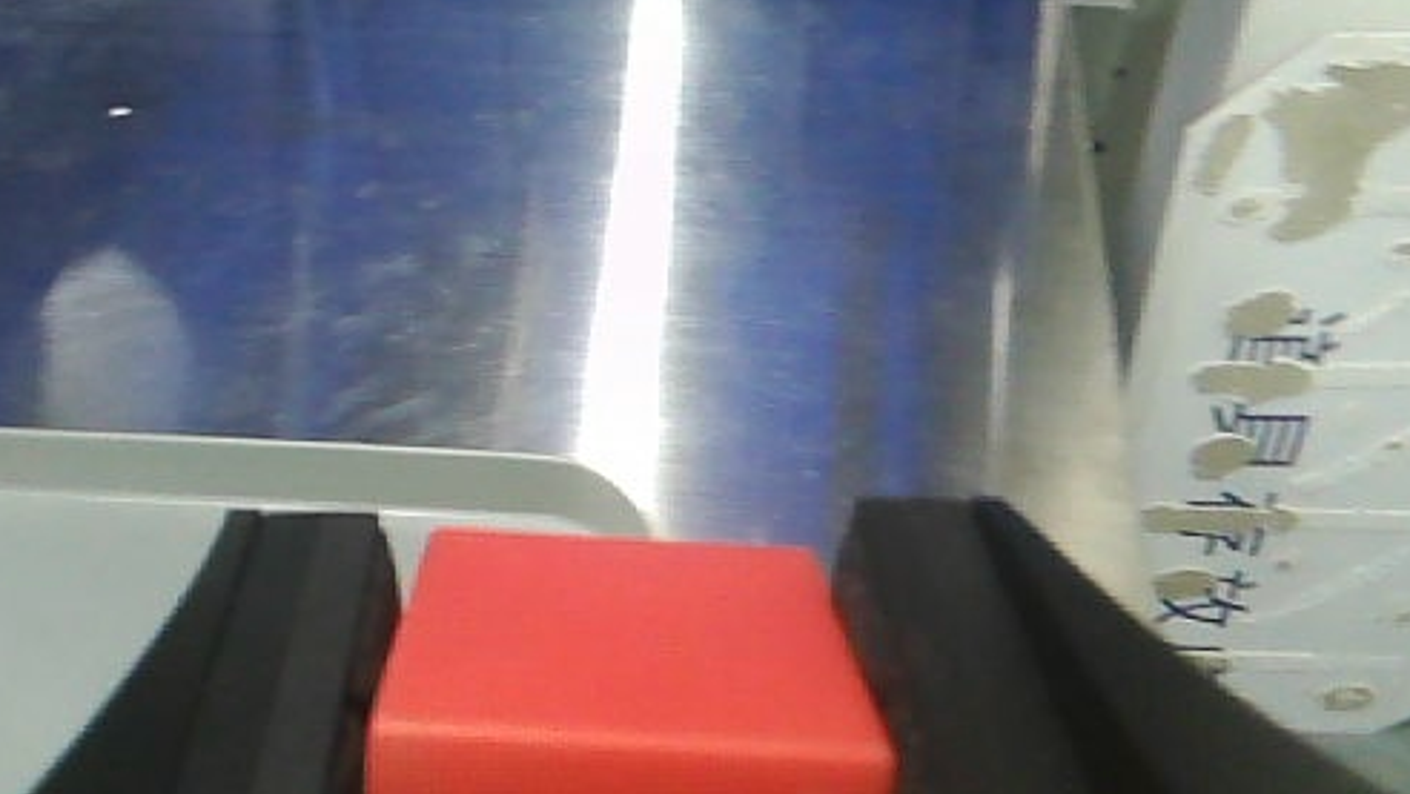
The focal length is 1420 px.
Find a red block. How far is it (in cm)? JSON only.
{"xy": [629, 755], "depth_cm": 9.1}
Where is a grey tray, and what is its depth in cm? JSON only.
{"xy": [127, 468], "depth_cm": 38.2}
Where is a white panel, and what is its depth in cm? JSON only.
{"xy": [1345, 354], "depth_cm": 91.0}
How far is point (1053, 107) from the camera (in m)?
0.487
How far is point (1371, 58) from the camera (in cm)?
76.2
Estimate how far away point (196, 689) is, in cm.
9.1
